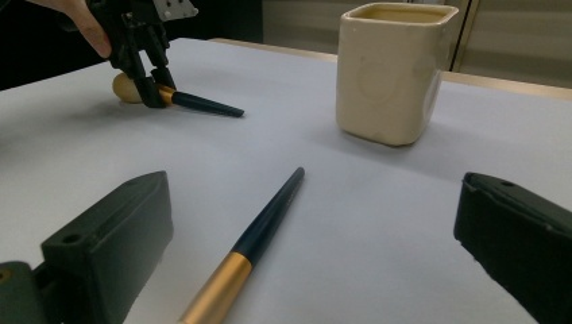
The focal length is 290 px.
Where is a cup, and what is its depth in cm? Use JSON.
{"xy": [394, 34], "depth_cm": 21.7}
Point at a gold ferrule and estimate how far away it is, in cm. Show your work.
Location: (207, 309)
Edge pixels: (205, 285), (231, 304)
Span in the image = sqrt((231 - 205)^2 + (304 - 285)^2) = 32 px
True span ≈ 1.7 cm
Distance from the camera = focal length * true span / span in the image = 290 * 1.7 / 32 = 15.4 cm
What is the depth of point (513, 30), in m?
1.16
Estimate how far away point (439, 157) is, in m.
0.26
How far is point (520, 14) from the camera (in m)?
1.12
